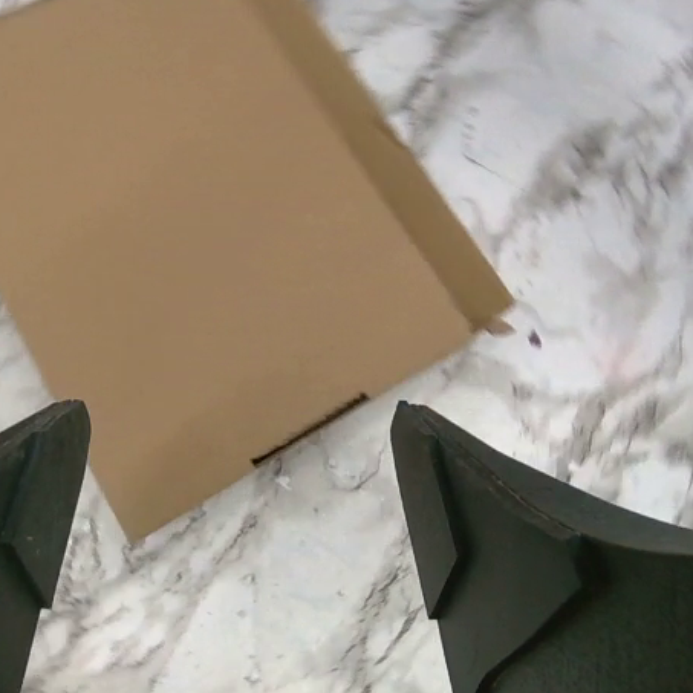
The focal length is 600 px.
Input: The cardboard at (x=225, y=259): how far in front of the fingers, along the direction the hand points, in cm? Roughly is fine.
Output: About 13 centimeters.
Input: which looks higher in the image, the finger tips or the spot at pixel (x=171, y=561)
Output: The finger tips.
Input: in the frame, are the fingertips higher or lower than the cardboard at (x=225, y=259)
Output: Lower.
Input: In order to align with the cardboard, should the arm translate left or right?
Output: Left.
